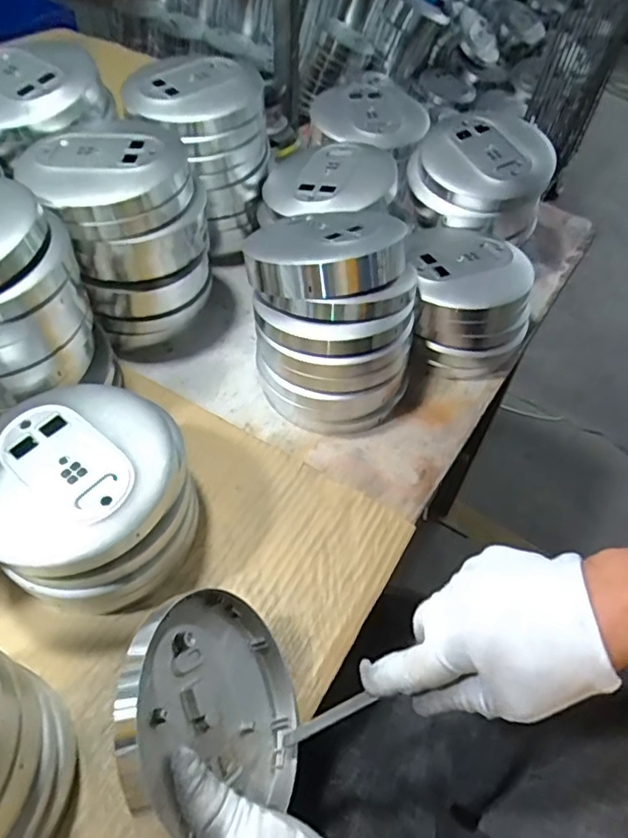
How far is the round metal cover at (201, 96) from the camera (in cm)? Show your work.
Edge pixels: (121, 96), (264, 96)
True size ~ 14.2 cm
Size in pixels = 264 - 121 = 143 px
Focal length ~ 570 px
Depth = focal length * true size / size in pixels = 570 * 14.2 / 143 = 56.6 cm
